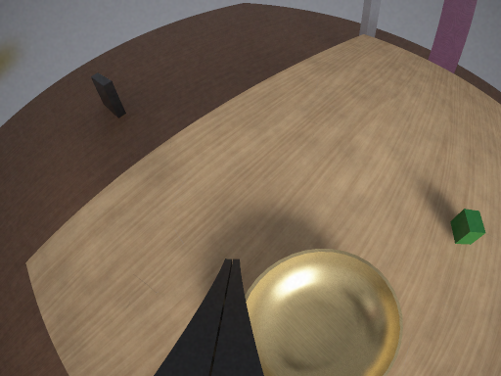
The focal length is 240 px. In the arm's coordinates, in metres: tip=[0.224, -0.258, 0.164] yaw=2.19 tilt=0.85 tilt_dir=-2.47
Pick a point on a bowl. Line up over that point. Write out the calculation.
Bowl: at (325, 316)
Going straight down, the gripper lands at: (244, 292)
Gap right in the picture ~ 0.073 m
Gap up in the picture ~ -0.026 m
Picture right, in the arm's axes = (cos(yaw), sin(yaw)) = (cos(2.19), sin(2.19)) = (-0.580, 0.814)
Picture up, in the arm's axes = (-sin(yaw), cos(yaw)) = (-0.814, -0.580)
Move = gap right * picture right + gap up * picture up = 0.073 * (-0.580, 0.814) + (-0.026) * (-0.814, -0.580) = (-0.021, 0.075) m
Target = tip + move = (0.224, -0.258) + (-0.021, 0.075) = (0.203, -0.183) m
Distance to move = sqrt((-0.021)**2 + 0.075**2) = 0.078 m
Lined up before moving (within 0.02 m)? 0.078 >= 0.02, so no
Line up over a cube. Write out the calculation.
Cube: at (467, 226)
Going straight down, the gripper lands at: (244, 292)
Gap right in the picture ~ 0.259 m
Gap up in the picture ~ 0.036 m
Picture right, in the arm's axes = (cos(yaw), sin(yaw)) = (cos(2.19), sin(2.19)) = (-0.580, 0.814)
Picture up, in the arm's axes = (-sin(yaw), cos(yaw)) = (-0.814, -0.580)
Move = gap right * picture right + gap up * picture up = 0.259 * (-0.580, 0.814) + 0.036 * (-0.814, -0.580) = (-0.180, 0.190) m
Target = tip + move = (0.224, -0.258) + (-0.180, 0.190) = (0.044, -0.068) m
Distance to move = sqrt((-0.180)**2 + 0.190**2) = 0.262 m
Lined up before moving (within 0.02 m)? 0.262 >= 0.02, so no
